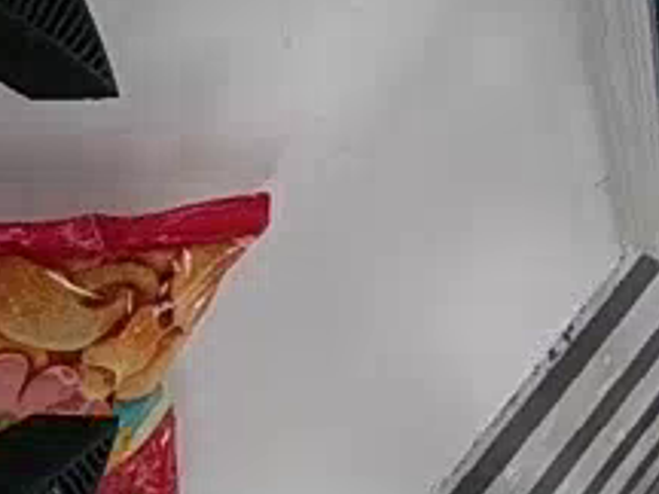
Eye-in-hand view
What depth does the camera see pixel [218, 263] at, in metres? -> 0.255 m
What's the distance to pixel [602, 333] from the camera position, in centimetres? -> 297.8 cm
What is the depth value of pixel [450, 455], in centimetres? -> 58.2 cm
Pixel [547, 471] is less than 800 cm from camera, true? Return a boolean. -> true
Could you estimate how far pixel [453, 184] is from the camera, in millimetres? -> 407 mm
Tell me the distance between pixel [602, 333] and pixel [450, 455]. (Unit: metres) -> 2.661 m
